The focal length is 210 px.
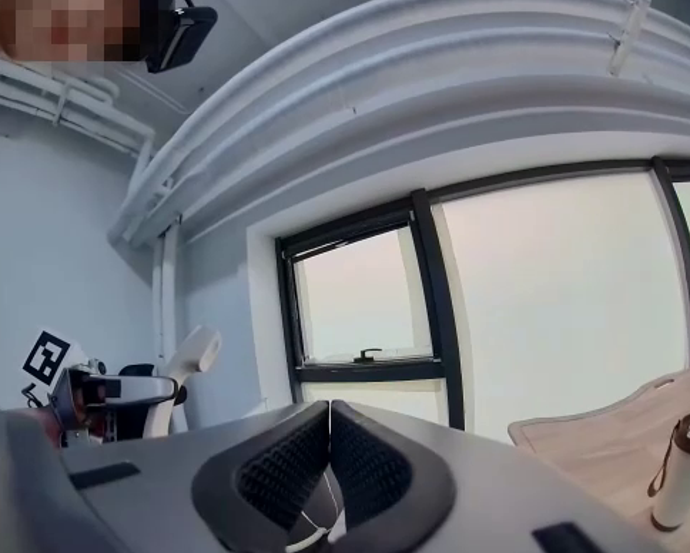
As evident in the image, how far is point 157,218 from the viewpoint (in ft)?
3.765

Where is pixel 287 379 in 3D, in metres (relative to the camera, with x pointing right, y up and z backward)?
(-0.352, -0.630, -1.193)

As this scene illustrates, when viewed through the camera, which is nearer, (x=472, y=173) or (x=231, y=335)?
(x=472, y=173)

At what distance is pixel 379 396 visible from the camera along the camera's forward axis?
3.523 ft

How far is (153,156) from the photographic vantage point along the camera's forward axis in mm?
1277

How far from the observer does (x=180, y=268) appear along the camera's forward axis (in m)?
1.462

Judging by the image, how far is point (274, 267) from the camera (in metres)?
1.361

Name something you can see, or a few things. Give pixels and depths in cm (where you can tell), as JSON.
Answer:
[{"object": "handset", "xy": [193, 355], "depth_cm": 21.7}, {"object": "bottle", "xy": [686, 471]}]

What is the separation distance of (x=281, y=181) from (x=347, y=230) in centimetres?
46.1

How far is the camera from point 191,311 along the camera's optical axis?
1360mm

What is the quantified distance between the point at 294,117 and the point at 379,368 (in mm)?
1233

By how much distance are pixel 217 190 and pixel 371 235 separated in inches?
37.42

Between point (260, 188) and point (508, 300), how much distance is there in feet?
4.831

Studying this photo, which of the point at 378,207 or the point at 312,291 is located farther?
the point at 312,291

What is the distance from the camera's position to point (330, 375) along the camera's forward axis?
3.844ft

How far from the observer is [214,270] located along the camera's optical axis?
1287 millimetres

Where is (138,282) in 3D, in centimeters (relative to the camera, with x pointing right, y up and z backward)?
(-164.8, -0.6, -131.4)

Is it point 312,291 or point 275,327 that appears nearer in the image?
point 275,327
